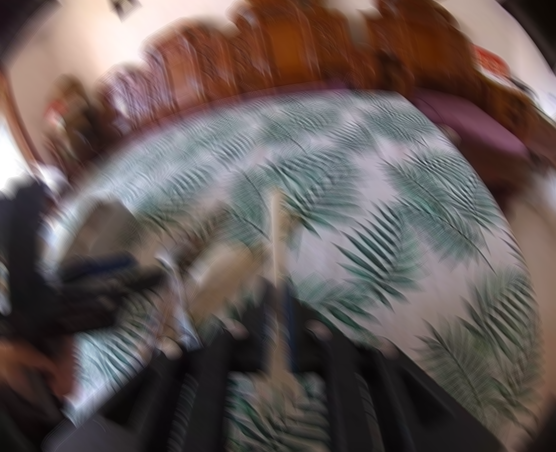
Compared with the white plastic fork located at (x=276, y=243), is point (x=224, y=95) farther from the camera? Yes
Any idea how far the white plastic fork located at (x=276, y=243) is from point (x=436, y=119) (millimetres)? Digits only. 748
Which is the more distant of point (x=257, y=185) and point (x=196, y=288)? point (x=257, y=185)
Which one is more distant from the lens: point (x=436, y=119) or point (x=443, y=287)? point (x=436, y=119)
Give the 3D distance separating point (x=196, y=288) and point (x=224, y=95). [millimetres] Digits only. 1258
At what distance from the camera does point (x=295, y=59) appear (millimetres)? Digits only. 853
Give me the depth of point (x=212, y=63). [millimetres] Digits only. 926
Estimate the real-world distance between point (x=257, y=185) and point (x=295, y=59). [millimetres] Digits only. 1054
